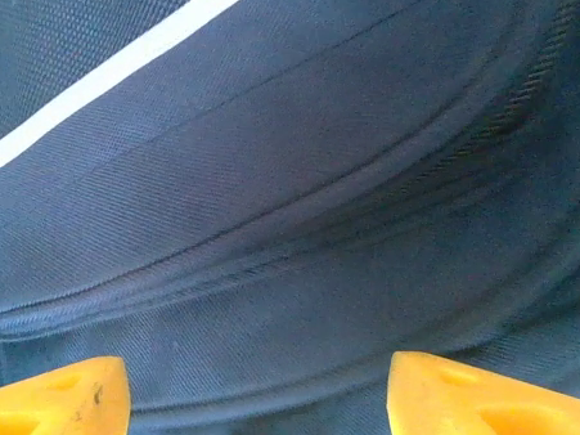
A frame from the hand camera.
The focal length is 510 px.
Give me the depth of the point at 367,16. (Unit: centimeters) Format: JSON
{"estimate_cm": 11.3}
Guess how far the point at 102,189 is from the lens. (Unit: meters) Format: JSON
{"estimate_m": 0.144}
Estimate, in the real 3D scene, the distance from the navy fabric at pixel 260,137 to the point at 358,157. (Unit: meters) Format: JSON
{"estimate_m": 0.025}
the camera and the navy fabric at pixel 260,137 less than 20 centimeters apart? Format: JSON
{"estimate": true}
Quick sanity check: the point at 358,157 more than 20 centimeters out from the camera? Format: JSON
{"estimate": false}
